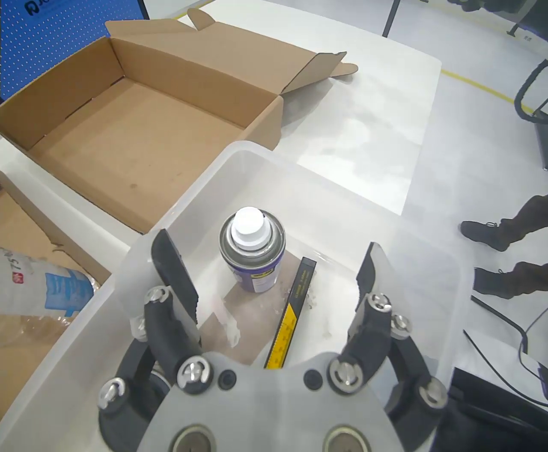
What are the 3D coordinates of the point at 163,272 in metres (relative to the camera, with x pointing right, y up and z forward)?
(-0.050, -0.017, 0.094)

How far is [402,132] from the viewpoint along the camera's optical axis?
31.8 centimetres

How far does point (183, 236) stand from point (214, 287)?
2.90 inches

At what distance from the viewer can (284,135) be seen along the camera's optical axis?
0.30 meters

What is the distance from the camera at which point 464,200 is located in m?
1.14

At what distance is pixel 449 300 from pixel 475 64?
130.11 inches

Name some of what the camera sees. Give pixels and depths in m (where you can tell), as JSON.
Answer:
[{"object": "brown card sheet", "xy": [252, 316], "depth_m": 0.201}, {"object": "white cap", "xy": [247, 222], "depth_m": 0.111}, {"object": "black-and-yellow bar", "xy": [295, 306], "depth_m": 0.199}, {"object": "clear bin", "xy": [271, 157]}]

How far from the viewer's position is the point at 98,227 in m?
0.23

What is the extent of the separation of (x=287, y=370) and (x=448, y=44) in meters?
3.57

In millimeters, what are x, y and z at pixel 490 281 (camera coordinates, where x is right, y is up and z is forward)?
(1001, -211, 860)

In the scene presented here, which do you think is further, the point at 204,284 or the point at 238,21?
the point at 238,21

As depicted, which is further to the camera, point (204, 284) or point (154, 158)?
point (154, 158)

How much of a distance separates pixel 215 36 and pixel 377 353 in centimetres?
55.9

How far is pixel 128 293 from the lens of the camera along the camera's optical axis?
88 mm

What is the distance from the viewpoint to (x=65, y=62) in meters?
0.26

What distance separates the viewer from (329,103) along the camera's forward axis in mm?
337

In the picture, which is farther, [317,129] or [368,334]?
[317,129]

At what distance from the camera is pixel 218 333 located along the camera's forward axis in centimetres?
19.3
